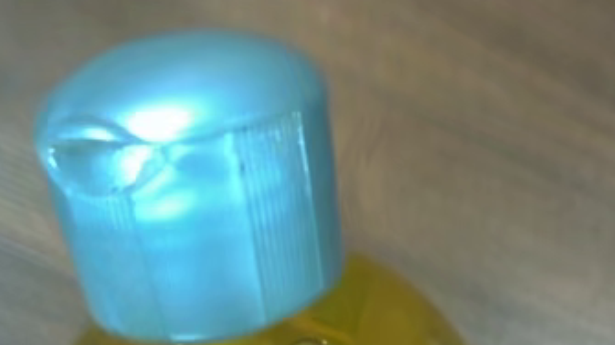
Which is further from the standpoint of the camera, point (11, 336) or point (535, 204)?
point (535, 204)

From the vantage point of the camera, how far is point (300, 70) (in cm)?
23.2

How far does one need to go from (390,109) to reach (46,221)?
137 mm

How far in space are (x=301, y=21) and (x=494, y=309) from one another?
0.458 ft

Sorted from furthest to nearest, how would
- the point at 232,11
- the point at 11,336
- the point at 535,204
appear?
1. the point at 535,204
2. the point at 232,11
3. the point at 11,336

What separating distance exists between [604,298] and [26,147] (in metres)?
0.240

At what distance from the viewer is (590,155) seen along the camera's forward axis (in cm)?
26.0

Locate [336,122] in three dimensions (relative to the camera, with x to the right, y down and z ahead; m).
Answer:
(0.011, -0.019, 0.236)

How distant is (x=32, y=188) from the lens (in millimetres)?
208

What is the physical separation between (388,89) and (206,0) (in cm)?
7.8

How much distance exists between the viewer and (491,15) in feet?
0.837

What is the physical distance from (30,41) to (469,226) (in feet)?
0.598

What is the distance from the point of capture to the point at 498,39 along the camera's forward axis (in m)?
0.255

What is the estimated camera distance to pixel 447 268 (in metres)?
0.241

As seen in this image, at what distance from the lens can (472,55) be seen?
252 mm

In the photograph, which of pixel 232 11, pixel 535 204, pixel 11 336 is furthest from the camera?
pixel 535 204

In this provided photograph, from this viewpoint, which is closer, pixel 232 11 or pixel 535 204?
pixel 232 11

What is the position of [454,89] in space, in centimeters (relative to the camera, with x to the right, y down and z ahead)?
(6.0, -3.4, 24.8)

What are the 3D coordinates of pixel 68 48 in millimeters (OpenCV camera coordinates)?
(-87, -45, 216)

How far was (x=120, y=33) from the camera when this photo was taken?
220mm

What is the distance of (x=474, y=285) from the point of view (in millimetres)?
243

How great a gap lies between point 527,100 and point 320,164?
9.5 centimetres
